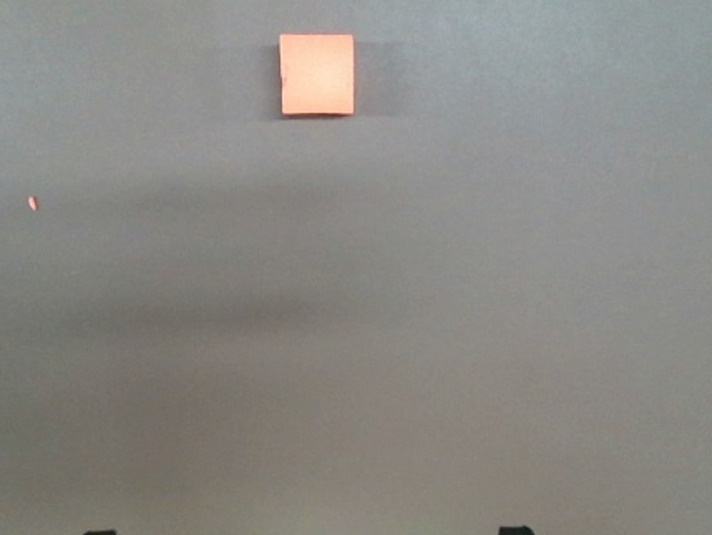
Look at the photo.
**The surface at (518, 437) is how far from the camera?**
From the lens, the surface at (518, 437) is about 681 millimetres away.

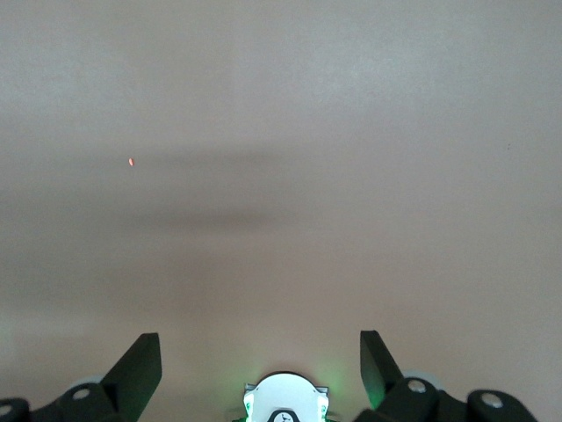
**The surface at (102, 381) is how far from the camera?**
From the lens, the surface at (102, 381) is about 114 millimetres away.

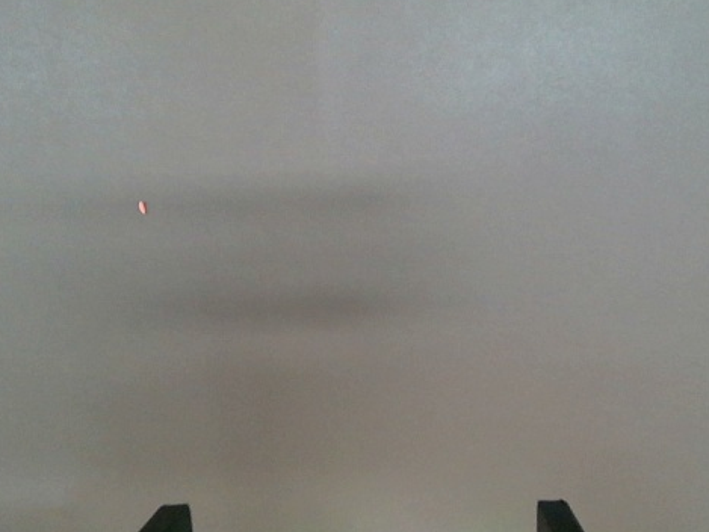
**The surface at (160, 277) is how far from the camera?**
From the lens, the surface at (160, 277) is about 661 millimetres away.

